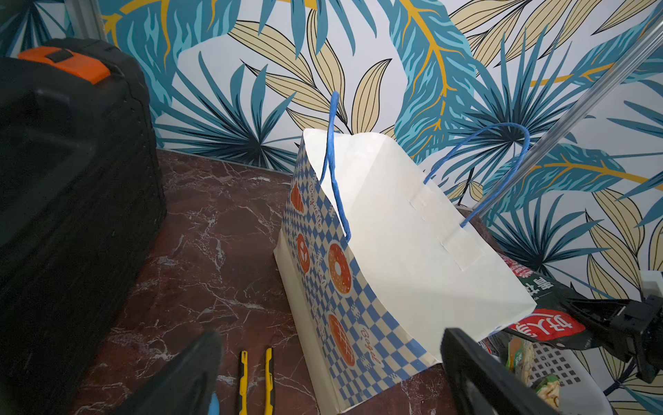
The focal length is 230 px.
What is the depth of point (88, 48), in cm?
24.5
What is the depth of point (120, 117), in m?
0.256
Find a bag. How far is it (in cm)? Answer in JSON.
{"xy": [376, 322], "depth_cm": 18.8}
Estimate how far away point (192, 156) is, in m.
0.595
